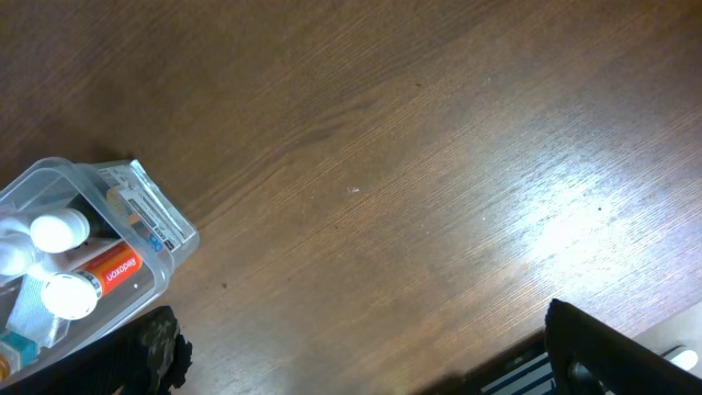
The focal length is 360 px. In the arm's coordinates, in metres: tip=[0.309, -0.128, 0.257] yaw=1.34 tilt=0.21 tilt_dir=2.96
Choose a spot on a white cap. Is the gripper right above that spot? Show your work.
White cap: at (59, 229)
Spot straight below the gripper: (352, 173)
Error right in the image ≈ -0.209 m
Error up in the image ≈ -0.024 m
Image right, in the arm's axes = (cos(yaw), sin(yaw)) = (cos(1.34), sin(1.34)) = (0.229, 0.973)
Image up, in the arm's axes = (-sin(yaw), cos(yaw)) = (-0.973, 0.229)
Move = error right × image right + error up × image up = -0.209 × (0.229, 0.973) + (-0.024) × (-0.973, 0.229) = (-0.025, -0.209) m
Target = tip + move = (0.309, -0.128) + (-0.025, -0.209) = (0.284, -0.337) m
Distance to move = √((-0.025)² + (-0.209)²) = 0.210 m
Lined up (within 0.02 m)? 0.210 ≥ 0.02, so no
